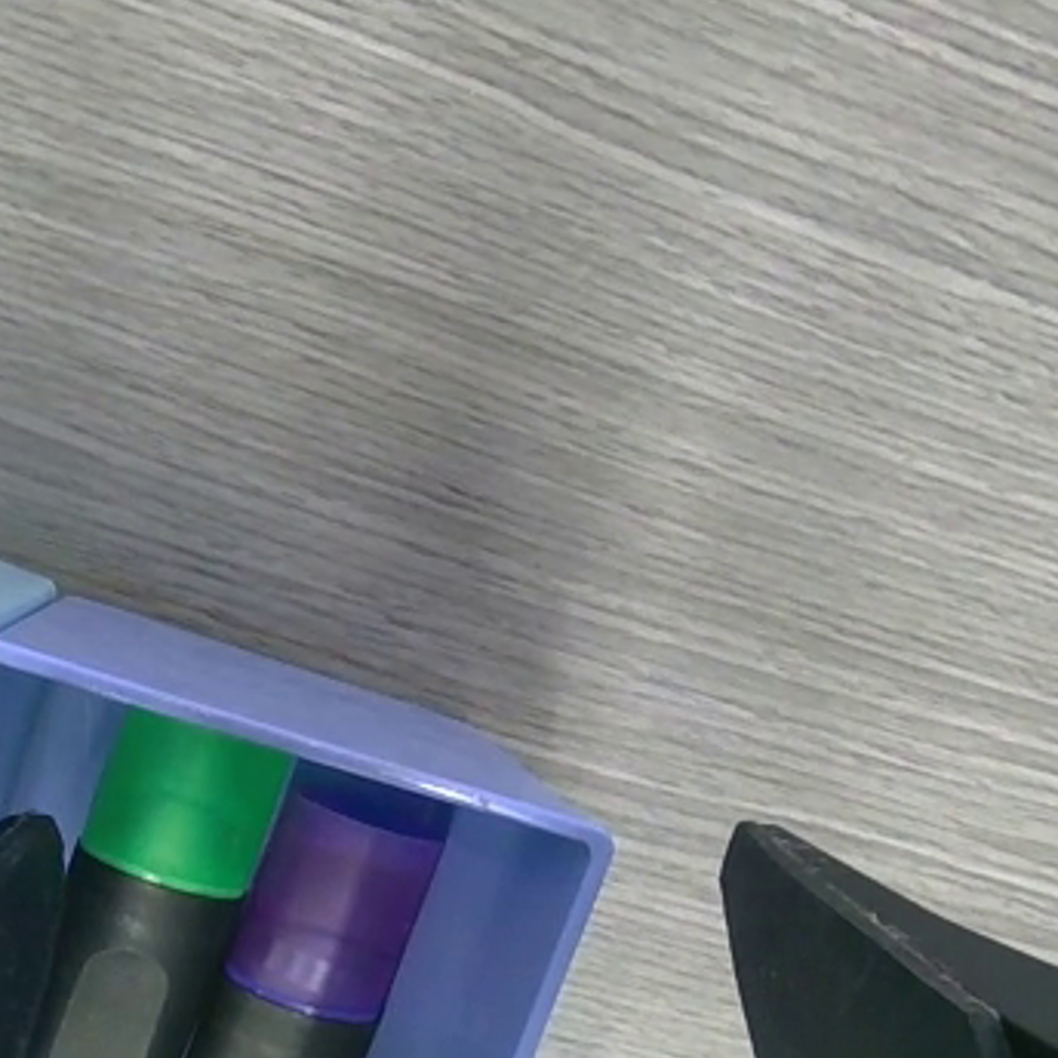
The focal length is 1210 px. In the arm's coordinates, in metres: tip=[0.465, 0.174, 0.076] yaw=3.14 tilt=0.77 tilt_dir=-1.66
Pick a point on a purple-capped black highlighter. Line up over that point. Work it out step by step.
Purple-capped black highlighter: pixel (352, 856)
Spot straight below the gripper: (371, 822)
Gap right in the image ~ -0.003 m
Gap up in the image ~ -0.005 m
Image right, in the arm's axes = (cos(yaw), sin(yaw)) = (cos(3.14), sin(3.14)) = (-1.000, 0.002)
Image up, in the arm's axes = (-sin(yaw), cos(yaw)) = (-0.002, -1.000)
Move = gap right * image right + gap up * image up = -0.003 * (-1.000, 0.002) + (-0.005) * (-0.002, -1.000) = (0.003, 0.005) m
New position = tip + move = (0.465, 0.174) + (0.003, 0.005) = (0.468, 0.179) m
Length of the move = sqrt(0.003**2 + 0.005**2) = 0.006 m
Lined up before the move (within 0.02 m)? 0.006 < 0.02, so yes
